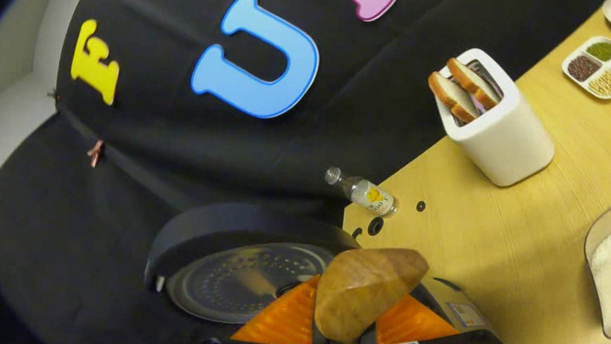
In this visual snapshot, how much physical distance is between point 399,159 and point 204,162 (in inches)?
21.18

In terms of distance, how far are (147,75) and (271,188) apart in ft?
1.645

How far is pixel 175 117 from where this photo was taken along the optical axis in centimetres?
61.0

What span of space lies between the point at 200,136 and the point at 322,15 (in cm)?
45.0

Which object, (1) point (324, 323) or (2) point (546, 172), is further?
(2) point (546, 172)

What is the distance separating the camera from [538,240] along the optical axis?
0.798 feet

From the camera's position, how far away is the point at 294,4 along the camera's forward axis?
45.2cm

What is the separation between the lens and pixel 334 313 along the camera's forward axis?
7.9cm

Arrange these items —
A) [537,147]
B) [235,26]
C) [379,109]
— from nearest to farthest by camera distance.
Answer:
[537,147] → [235,26] → [379,109]

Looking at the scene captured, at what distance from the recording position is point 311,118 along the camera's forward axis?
0.628 m

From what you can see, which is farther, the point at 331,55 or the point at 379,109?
the point at 379,109

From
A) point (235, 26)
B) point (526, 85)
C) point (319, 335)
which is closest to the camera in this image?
point (319, 335)

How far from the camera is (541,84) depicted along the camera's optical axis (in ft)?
1.095

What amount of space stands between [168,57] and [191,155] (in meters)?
0.305

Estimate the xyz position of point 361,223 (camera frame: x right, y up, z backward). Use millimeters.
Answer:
(152, -165, -697)

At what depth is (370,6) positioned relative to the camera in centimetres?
42.3

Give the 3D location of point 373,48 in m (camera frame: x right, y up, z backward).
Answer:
(0.141, 0.307, -0.493)

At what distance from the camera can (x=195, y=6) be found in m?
0.474

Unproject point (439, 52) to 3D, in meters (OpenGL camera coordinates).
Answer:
(0.289, 0.301, -0.458)

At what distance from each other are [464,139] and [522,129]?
85 millimetres

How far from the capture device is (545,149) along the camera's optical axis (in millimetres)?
252

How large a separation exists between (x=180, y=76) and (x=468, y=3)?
0.714 m

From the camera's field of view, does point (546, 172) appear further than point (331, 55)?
No
